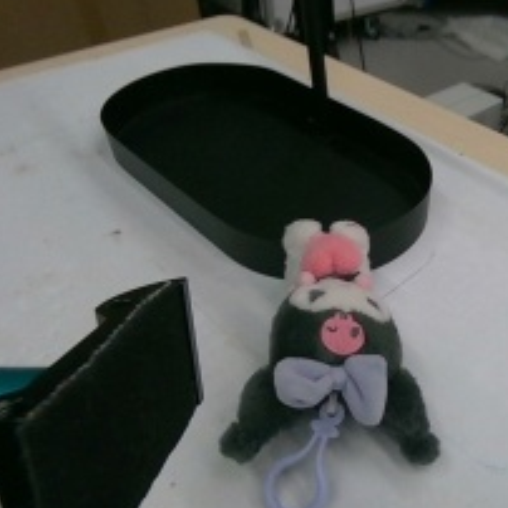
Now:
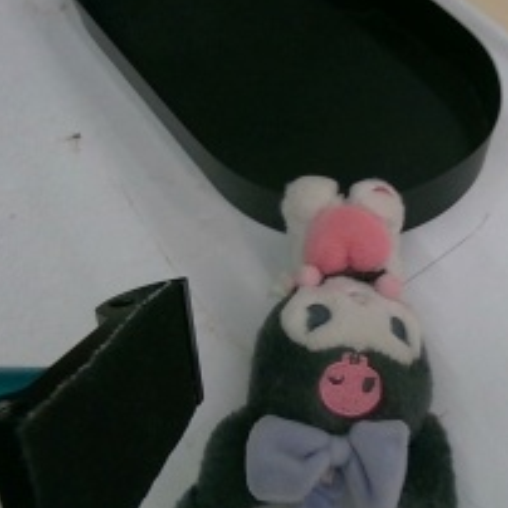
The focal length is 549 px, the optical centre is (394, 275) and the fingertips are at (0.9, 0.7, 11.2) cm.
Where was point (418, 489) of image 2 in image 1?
[398, 411]
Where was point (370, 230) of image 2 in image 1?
[347, 246]
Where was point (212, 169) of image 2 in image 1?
[224, 236]
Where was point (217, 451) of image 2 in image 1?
[251, 391]
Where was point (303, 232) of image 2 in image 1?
[299, 253]
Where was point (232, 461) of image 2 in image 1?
[263, 396]
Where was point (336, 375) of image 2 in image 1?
[332, 326]
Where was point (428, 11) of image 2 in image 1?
[373, 127]
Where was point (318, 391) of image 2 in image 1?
[320, 336]
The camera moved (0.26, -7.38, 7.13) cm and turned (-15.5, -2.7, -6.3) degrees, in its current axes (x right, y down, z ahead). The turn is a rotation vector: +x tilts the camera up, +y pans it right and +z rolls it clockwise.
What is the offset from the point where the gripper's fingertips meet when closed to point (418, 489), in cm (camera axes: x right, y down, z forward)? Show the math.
Match in image 1: (398, 411)
Lens distortion: small
Without the rotation = (398, 411) rotated by (15.5, 2.7, 6.3) degrees = (417, 261)
Shift in y = 261 - 489 = -228 px
Pixels from centre = 261 - 275 = -14 px
Depth = (focal length · move down - pixels from centre · move ahead) / shift = (549 · (-7.38) - (-14) · 7.13) / (-228) = (-4051.62 - (-99.82)) / (-228) = -3951.8 / (-228) = 17.3 cm
Right of the camera = (x - centre x) · depth / focal length = (418 - 394) · 17.3 / 549 = 0.8 cm
Down from the camera = (y - centre y) · depth / focal length = (489 - 275) · 17.3 / 549 = 6.7 cm
From the fingertips = (right, down, depth) - fingertips = (0.8, 6.7, 17.3) - (0.9, 0.7, 11.2) = (-0.1, 6.0, 6.1) cm
Is that point where the fingertips would close? no
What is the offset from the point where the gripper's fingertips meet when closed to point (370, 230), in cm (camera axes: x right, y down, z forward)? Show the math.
Match in image 1: (347, 246)
Lens distortion: small
Without the rotation = (347, 246) rotated by (15.5, 2.7, 6.3) degrees = (383, 88)
Shift in y = 88 - 230 = -142 px
Pixels from centre = 88 - 275 = -187 px
Depth = (focal length · move down - pixels from centre · move ahead) / shift = (549 · (-7.38) - (-187) · 7.13) / (-142) = (-4051.62 - (-1333.31)) / (-142) = -2718.31 / (-142) = 19.1 cm
Right of the camera = (x - centre x) · depth / focal length = (370 - 394) · 19.1 / 549 = -0.8 cm
Down from the camera = (y - centre y) · depth / focal length = (230 - 275) · 19.1 / 549 = -1.6 cm
From the fingertips = (right, down, depth) - fingertips = (-0.8, -1.6, 19.1) - (0.9, 0.7, 11.2) = (-1.7, -2.3, 7.9) cm
Is that point where the fingertips would close? no
